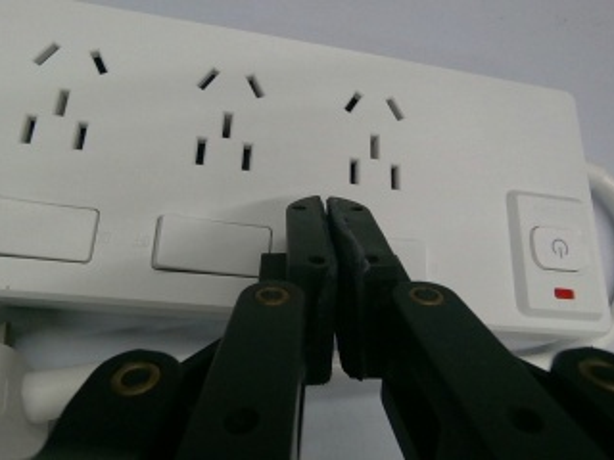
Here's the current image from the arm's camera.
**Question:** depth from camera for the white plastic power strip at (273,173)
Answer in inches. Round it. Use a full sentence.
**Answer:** Looking through the camera, the white plastic power strip at (273,173) is about 5 in away.

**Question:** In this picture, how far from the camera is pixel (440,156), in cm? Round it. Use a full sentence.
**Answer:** Measured from the camera, pixel (440,156) is 13 cm away.

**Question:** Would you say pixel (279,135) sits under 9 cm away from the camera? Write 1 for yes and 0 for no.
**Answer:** 0

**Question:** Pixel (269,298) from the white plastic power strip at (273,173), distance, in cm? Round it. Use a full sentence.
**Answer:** In the real scene, pixel (269,298) and the white plastic power strip at (273,173) are separated by 5 cm, point to point.

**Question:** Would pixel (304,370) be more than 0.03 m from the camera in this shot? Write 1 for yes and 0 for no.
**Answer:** 1

